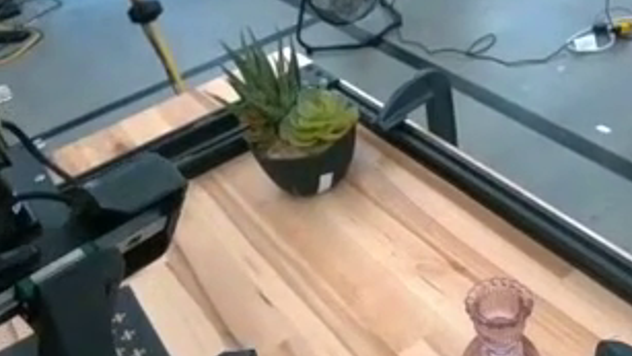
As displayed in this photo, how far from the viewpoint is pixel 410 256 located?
1.817ft

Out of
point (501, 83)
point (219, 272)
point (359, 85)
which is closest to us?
point (219, 272)

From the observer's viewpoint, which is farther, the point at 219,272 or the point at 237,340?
the point at 219,272

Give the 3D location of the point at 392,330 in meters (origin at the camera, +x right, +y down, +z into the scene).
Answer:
(0.058, 0.115, 0.493)

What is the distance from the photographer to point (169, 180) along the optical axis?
0.787 ft

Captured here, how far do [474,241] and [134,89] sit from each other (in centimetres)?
254.5

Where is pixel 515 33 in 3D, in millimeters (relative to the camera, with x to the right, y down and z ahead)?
(812, -578, 2721)

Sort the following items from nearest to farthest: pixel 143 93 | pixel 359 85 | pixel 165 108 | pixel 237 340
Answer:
pixel 237 340, pixel 165 108, pixel 359 85, pixel 143 93

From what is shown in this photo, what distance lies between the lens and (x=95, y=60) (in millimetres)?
3236

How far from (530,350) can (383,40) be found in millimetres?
2589

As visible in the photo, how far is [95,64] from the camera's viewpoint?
319.3 centimetres

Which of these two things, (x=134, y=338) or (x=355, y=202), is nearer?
(x=134, y=338)

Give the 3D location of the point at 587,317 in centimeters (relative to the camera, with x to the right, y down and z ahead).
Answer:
(19.8, 10.1, 46.3)

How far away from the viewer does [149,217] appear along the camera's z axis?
23.9 centimetres

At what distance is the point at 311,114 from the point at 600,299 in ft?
0.979

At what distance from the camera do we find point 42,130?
9.097 ft

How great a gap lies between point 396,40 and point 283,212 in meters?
2.353

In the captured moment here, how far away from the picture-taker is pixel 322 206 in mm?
633

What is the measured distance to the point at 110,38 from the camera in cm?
341.2

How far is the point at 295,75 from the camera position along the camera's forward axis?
0.644m

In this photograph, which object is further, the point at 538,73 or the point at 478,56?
the point at 478,56

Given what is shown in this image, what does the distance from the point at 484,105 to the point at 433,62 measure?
397 millimetres

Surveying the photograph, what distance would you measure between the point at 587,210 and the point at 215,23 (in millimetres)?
2199
